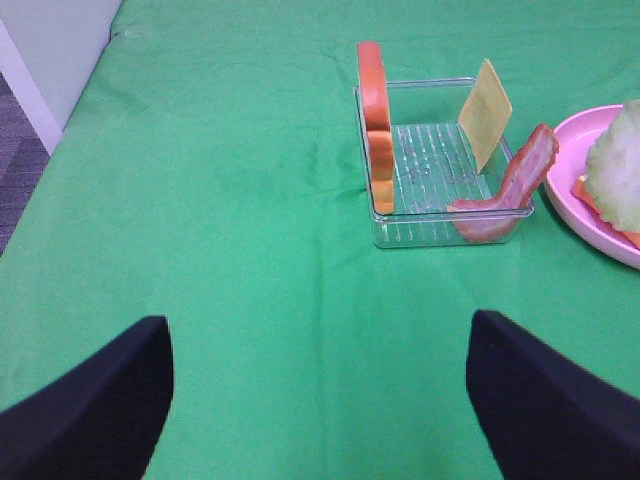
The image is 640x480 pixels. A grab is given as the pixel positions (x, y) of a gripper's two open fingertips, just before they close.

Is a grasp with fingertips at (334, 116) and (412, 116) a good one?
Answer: Yes

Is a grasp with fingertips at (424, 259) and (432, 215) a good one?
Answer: Yes

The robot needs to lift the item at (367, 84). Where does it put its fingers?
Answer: [[351, 142], [403, 134]]

